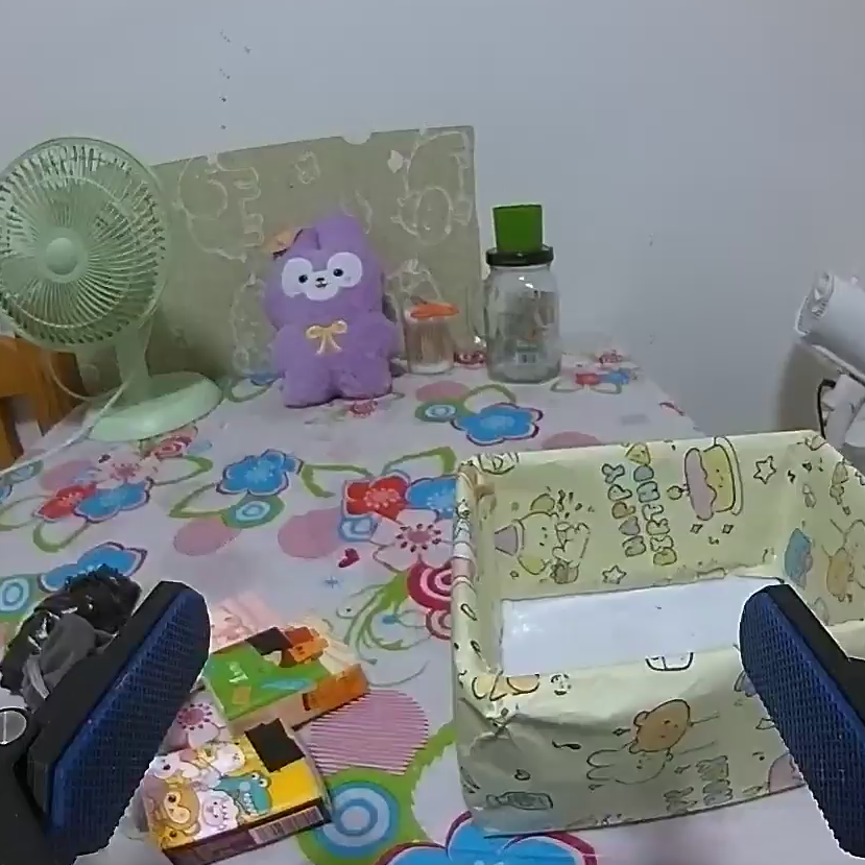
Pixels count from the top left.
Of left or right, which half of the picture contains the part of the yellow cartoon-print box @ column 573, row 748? right
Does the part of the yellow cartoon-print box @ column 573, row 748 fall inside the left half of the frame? no
